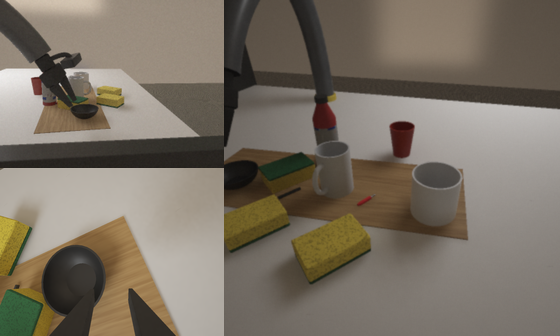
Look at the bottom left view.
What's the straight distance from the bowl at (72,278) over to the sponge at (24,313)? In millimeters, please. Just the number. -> 77
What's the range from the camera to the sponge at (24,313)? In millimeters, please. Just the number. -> 174
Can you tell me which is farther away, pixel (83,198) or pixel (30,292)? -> pixel (83,198)
